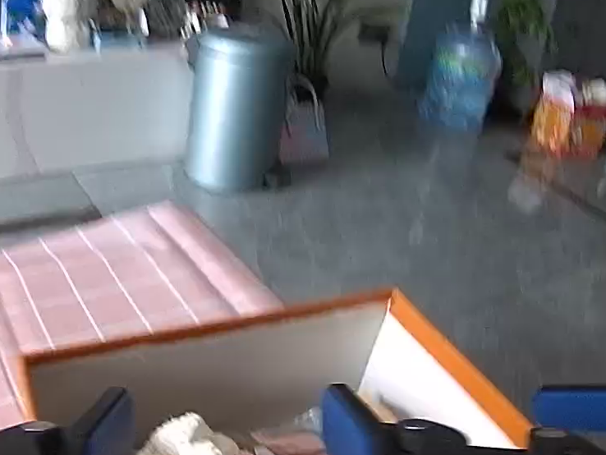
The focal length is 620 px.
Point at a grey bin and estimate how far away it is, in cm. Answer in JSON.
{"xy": [243, 66], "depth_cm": 142.3}
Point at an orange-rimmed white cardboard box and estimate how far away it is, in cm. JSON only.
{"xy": [248, 374], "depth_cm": 32.9}
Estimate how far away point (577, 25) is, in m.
2.300
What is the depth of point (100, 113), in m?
1.532
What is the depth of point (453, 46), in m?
2.201
